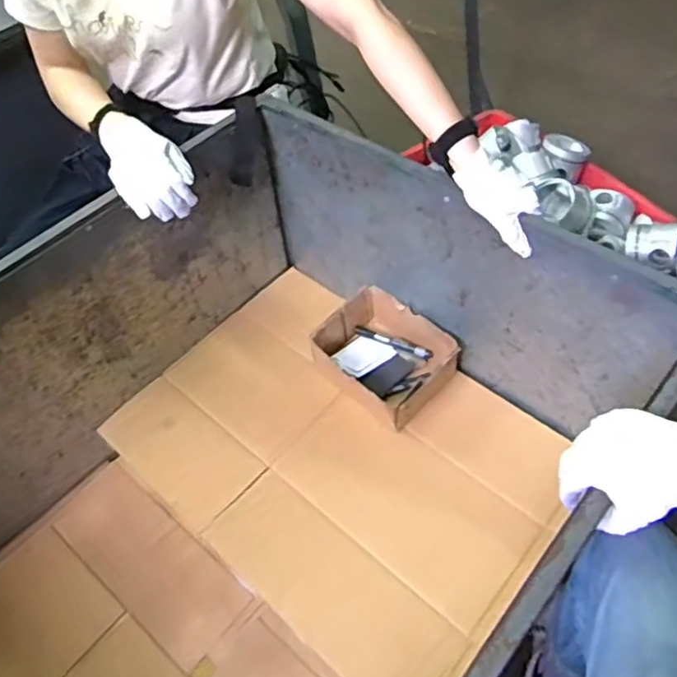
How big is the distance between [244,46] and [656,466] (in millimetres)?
787

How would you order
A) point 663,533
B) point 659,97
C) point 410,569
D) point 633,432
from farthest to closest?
point 659,97
point 410,569
point 663,533
point 633,432

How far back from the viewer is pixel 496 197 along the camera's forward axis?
791mm

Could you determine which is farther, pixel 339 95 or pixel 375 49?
pixel 339 95

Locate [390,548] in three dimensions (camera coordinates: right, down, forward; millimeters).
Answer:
(73, 294, 921)

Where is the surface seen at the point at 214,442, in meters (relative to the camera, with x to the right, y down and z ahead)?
(-0.198, 0.166, 1.033)

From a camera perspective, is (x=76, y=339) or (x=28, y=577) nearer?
(x=76, y=339)

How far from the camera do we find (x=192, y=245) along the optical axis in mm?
1018

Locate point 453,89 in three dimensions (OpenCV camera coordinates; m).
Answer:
(0.377, -0.815, 2.062)

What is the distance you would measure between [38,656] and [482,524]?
67.9 centimetres

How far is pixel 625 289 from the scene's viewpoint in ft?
2.399

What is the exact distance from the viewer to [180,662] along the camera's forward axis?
936 mm

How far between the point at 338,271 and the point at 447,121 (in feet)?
1.317

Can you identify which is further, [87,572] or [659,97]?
[659,97]

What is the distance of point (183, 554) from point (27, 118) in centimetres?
89.5

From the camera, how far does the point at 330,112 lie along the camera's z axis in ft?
4.216

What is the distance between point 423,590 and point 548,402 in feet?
1.097

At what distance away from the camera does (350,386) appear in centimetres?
106.7

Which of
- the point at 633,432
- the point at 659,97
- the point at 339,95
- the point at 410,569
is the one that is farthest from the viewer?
the point at 659,97

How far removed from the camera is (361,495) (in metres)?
0.965

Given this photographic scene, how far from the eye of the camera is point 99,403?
104.7 centimetres

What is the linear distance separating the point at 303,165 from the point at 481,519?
1.958 feet

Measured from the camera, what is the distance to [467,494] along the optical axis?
960mm
